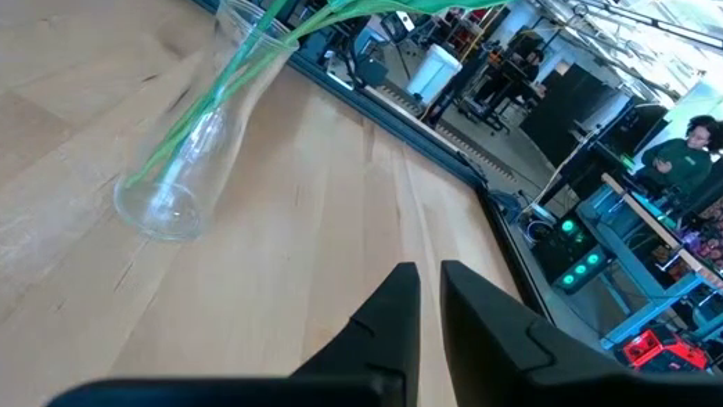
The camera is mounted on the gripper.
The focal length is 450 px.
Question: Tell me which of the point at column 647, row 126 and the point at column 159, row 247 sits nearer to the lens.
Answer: the point at column 159, row 247

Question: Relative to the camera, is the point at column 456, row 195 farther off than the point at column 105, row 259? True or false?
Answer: true

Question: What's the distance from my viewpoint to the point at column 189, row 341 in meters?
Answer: 0.24 meters

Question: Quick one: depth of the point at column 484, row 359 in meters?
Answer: 0.07 meters

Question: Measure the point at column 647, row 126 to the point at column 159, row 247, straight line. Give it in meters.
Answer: 4.40 meters

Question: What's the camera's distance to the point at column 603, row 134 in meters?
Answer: 3.81 meters

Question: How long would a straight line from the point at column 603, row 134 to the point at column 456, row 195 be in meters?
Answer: 3.72 meters

